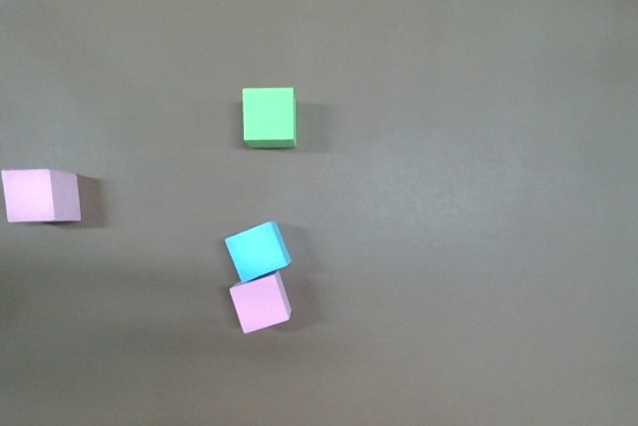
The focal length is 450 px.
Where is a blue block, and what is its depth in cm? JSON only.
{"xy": [258, 249], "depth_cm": 54.9}
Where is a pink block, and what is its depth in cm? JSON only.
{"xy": [260, 300], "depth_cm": 55.2}
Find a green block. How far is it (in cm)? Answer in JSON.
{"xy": [268, 107], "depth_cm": 52.7}
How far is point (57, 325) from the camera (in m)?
0.625
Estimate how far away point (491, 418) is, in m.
0.632
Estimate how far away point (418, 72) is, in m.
0.572
